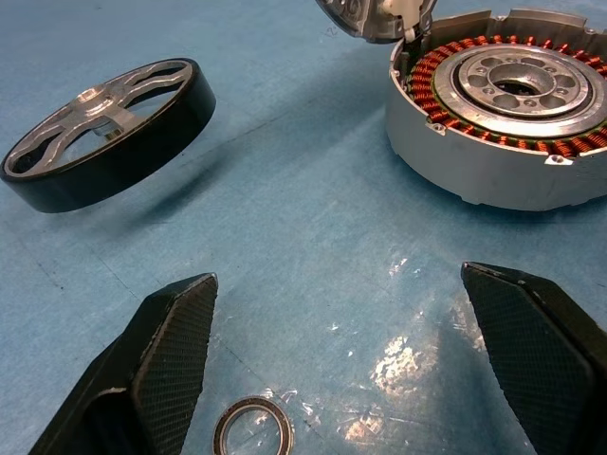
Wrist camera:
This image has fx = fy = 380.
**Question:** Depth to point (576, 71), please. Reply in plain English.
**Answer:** 13.8 cm from the camera.

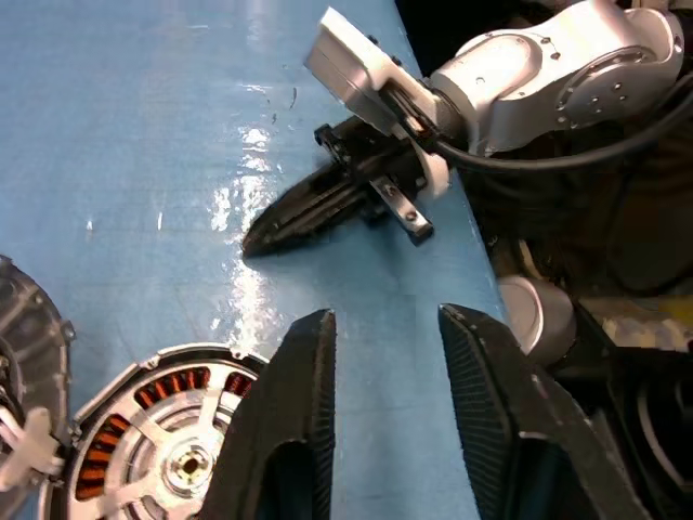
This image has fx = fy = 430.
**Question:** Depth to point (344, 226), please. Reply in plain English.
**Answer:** 26.9 cm from the camera.

